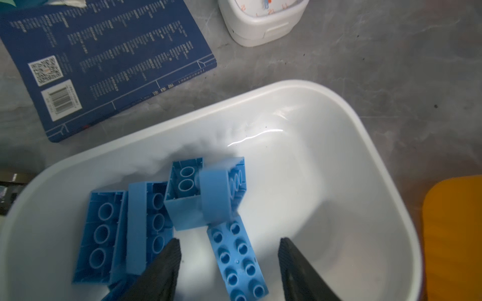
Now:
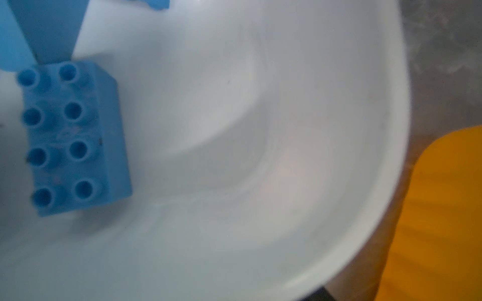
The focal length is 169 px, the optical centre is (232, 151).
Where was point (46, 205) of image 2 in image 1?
out of view
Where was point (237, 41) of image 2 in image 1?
[298, 167]
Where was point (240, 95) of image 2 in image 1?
[310, 199]
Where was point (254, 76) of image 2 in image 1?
[314, 184]
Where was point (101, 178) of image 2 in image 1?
[264, 281]
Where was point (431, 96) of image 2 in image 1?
[417, 158]
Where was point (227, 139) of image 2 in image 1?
[311, 228]
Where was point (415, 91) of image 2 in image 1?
[406, 158]
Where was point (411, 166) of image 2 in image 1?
[421, 207]
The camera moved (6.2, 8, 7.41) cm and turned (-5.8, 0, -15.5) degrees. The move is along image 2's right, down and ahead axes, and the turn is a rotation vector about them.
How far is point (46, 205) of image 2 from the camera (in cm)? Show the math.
In image 1: out of view, so can't triangulate
Estimated depth ≈ 7.3 cm
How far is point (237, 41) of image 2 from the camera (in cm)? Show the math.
In image 1: (298, 167)
Lens distortion: small, but non-square pixels can throw off triangulation
Estimated depth ≈ 10.5 cm
